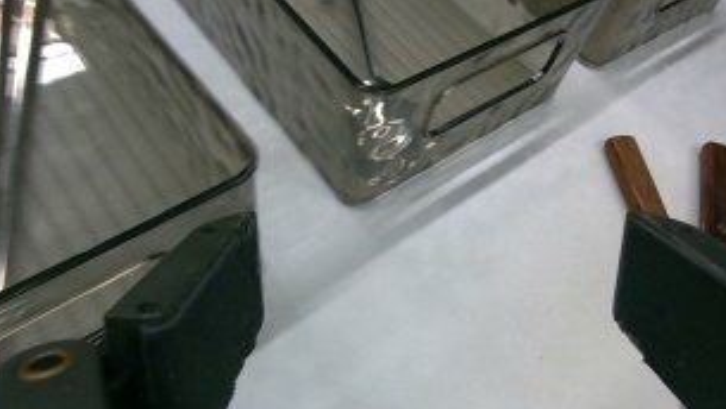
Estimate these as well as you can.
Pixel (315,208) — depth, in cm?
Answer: The camera is 24.1 cm from pixel (315,208).
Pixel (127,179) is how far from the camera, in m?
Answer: 0.236 m.
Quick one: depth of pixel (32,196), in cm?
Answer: 22.7 cm from the camera.
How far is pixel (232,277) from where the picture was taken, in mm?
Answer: It's about 86 mm away.
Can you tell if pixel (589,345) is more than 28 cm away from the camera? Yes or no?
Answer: No
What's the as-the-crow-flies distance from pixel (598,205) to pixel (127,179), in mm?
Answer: Roughly 226 mm in a straight line.
